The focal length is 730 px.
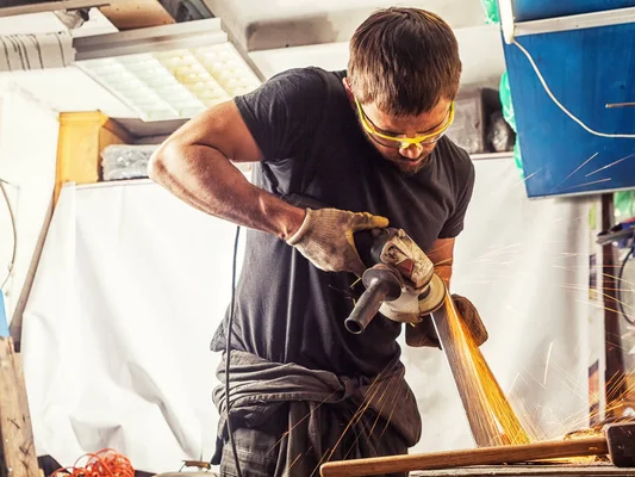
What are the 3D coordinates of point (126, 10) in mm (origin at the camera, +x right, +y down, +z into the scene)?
(-850, -1017, 3260)

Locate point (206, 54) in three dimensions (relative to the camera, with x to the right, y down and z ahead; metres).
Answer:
(-0.53, -0.88, 3.51)

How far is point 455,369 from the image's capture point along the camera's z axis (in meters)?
1.55

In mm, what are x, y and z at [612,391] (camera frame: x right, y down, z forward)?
(1447, 750, 3581)

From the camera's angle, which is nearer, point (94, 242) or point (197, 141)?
point (197, 141)

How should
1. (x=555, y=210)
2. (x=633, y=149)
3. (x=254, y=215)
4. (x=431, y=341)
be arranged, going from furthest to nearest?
(x=555, y=210), (x=633, y=149), (x=431, y=341), (x=254, y=215)

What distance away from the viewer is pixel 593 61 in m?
2.17

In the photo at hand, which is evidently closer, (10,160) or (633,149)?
(633,149)

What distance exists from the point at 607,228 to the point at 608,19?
1994mm

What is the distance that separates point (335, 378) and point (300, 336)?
0.13 m

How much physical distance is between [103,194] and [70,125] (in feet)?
1.85

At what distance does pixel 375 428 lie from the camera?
1745 millimetres

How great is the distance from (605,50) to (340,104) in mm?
893

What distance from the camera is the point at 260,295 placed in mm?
1752

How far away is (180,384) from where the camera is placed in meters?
4.06

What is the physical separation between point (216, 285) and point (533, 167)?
190 cm

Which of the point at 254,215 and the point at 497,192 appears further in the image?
the point at 497,192

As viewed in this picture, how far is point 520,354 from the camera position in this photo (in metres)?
3.65

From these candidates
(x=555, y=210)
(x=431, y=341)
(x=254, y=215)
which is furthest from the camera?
(x=555, y=210)

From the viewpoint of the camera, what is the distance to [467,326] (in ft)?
6.24

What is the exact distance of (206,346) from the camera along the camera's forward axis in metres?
4.07

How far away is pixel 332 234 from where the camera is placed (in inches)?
60.1

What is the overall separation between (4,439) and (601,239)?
2.95m
